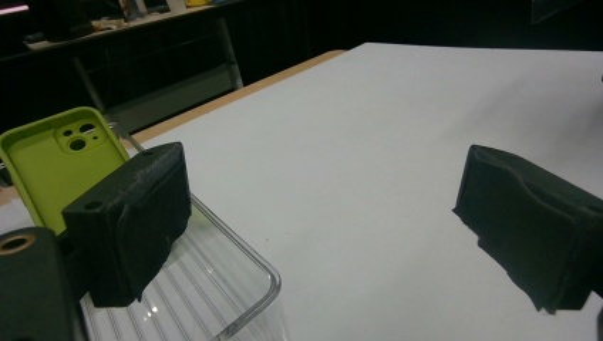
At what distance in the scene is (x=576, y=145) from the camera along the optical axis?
0.27 meters

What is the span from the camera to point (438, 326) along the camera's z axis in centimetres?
16.0

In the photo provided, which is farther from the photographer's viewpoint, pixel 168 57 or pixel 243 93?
pixel 168 57

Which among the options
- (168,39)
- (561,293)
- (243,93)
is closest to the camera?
(561,293)

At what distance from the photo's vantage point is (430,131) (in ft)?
1.07

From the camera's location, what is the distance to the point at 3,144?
23.8 centimetres

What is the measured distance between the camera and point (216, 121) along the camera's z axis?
0.44 meters

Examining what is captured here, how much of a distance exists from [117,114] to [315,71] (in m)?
1.35

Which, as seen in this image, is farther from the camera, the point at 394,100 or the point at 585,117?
the point at 394,100

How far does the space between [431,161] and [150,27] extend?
109.0 centimetres

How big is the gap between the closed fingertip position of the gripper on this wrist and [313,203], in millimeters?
148

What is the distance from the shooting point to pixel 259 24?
2.33 meters

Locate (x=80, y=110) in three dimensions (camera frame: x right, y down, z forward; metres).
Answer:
(-0.191, -0.052, 0.264)

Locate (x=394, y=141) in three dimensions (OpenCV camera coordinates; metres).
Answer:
(0.097, -0.031, 0.322)

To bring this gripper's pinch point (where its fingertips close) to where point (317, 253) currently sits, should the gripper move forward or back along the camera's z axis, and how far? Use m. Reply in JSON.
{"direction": "forward", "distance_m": 0.101}

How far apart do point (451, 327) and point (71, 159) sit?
0.29 metres

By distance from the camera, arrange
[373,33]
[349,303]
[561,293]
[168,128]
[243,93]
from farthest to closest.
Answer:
[373,33]
[243,93]
[168,128]
[349,303]
[561,293]

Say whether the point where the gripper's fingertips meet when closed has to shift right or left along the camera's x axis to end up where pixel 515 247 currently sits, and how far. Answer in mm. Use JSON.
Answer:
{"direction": "right", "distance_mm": 43}

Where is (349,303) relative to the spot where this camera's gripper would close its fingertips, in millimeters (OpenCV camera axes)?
(18, 75, 67)

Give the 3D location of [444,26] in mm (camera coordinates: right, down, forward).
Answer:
(445, -450, 954)

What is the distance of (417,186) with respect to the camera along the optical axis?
0.26m

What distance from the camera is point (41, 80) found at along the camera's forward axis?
129.3 cm

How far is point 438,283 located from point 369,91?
32.2cm

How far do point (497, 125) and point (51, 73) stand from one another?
5.362 ft

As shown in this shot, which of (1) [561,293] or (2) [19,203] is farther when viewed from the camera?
(2) [19,203]

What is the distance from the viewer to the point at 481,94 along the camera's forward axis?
0.39 meters

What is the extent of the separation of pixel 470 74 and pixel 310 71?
26.1 centimetres
